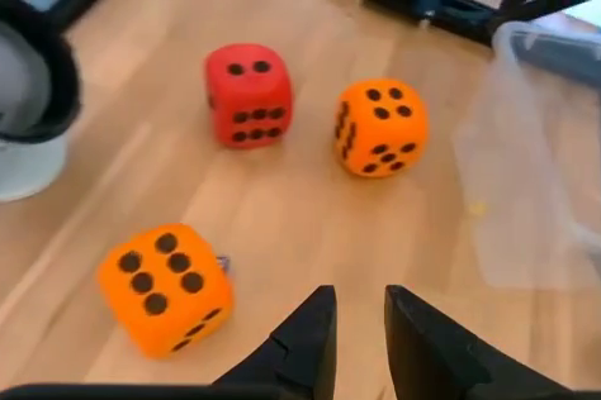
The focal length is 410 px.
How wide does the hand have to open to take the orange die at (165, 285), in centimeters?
8.5 cm
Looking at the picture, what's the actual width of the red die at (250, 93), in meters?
0.091 m
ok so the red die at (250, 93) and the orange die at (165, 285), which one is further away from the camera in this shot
the red die
